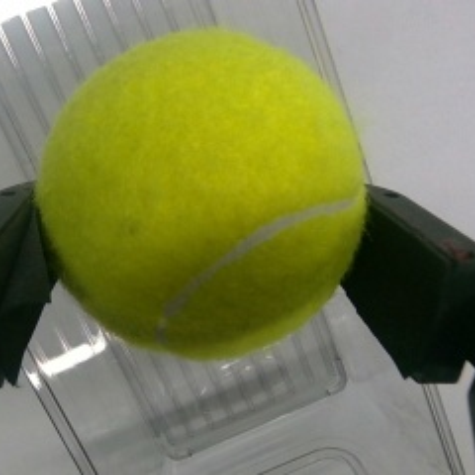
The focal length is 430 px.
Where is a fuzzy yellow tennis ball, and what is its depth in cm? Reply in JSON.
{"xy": [200, 189], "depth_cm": 5.8}
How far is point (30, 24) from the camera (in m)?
0.16
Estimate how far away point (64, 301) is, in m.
0.18
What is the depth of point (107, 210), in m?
0.06
